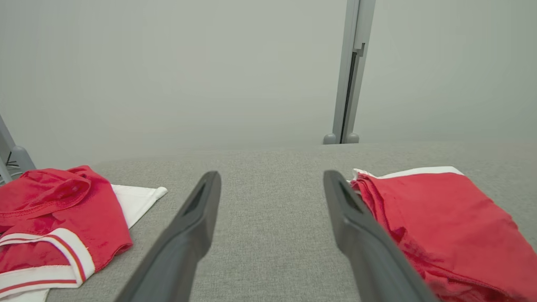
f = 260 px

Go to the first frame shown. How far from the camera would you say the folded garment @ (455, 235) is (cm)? 20.8 centimeters
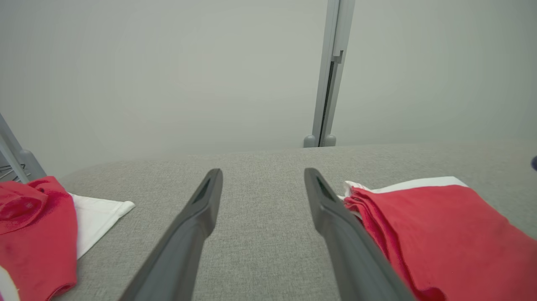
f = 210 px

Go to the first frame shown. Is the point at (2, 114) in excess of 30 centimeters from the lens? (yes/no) yes
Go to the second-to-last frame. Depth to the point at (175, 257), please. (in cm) 6.7 centimeters
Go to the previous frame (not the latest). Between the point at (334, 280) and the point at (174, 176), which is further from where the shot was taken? the point at (174, 176)
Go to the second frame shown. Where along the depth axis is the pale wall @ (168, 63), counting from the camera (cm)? 55.5 centimeters
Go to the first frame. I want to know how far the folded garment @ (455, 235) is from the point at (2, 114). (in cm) 107.8 centimeters
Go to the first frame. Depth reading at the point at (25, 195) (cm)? 32.6 centimeters
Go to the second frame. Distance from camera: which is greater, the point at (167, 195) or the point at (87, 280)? the point at (167, 195)
